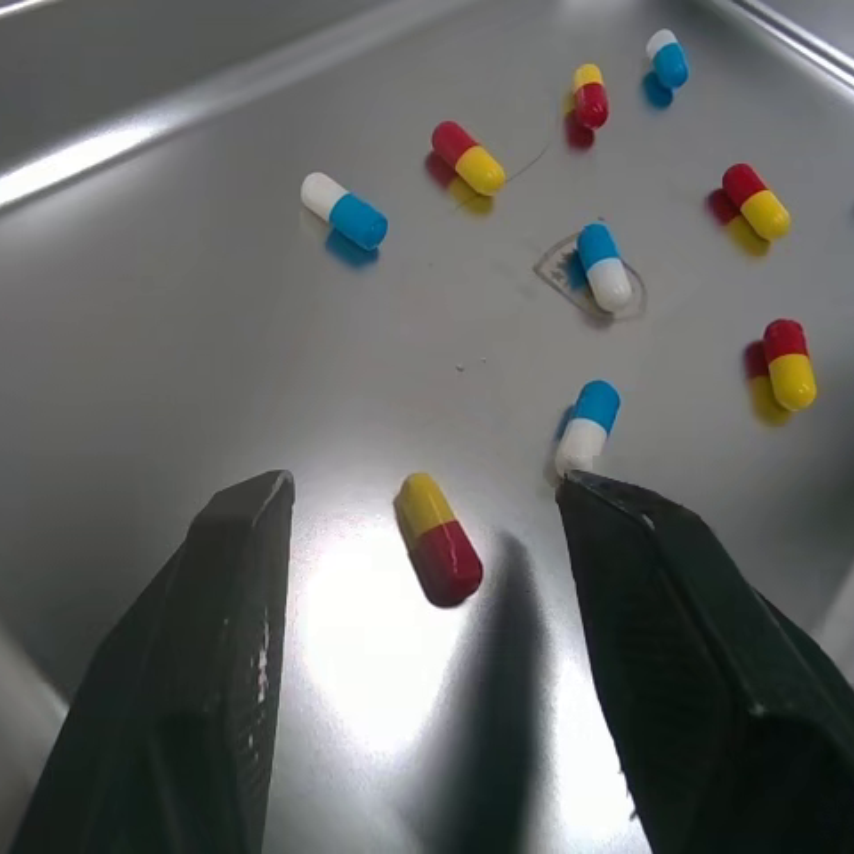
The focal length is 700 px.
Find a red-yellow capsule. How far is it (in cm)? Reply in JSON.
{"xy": [436, 536], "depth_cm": 11.0}
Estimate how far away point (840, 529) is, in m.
0.126
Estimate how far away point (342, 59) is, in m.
0.169
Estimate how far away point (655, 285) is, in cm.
14.9
